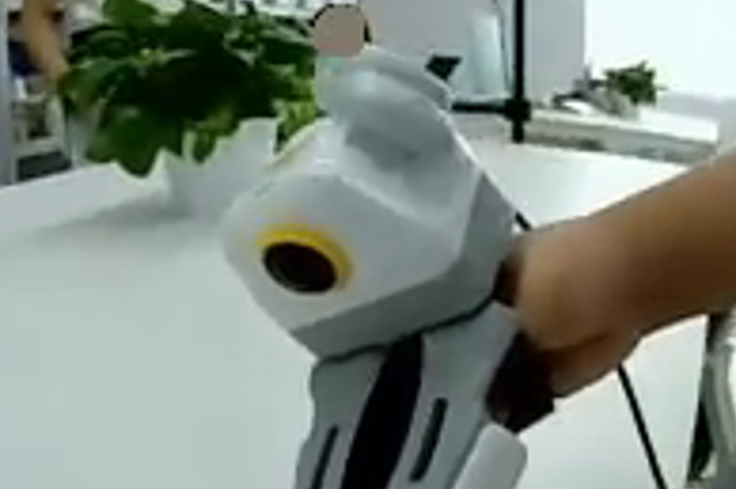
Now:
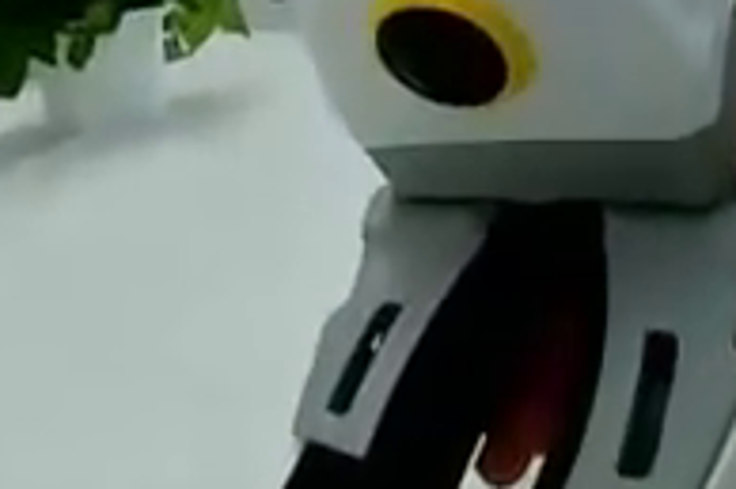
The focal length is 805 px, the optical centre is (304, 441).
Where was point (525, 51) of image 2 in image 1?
[345, 260]
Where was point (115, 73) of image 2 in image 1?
[229, 168]
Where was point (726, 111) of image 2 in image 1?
[457, 279]
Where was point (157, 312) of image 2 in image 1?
[220, 363]
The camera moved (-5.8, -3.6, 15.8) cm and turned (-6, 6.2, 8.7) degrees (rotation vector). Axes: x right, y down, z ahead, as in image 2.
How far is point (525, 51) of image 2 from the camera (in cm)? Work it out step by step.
In image 1: (345, 260)
Lens distortion: too large to triangulate
Depth by eye: about 11.2 cm
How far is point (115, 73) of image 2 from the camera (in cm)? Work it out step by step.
In image 1: (229, 168)
Lens distortion: too large to triangulate
Depth by eye: about 74.5 cm
